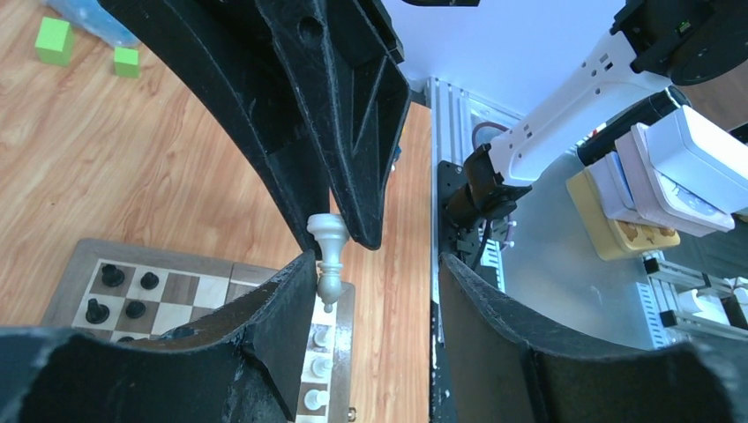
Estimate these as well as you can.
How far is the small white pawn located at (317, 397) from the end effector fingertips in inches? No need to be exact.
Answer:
12 inches.
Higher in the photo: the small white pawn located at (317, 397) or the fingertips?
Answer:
The fingertips.
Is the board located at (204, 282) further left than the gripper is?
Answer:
Yes.
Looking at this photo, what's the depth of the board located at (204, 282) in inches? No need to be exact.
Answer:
15 inches.
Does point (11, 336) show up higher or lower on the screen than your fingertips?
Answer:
Lower.
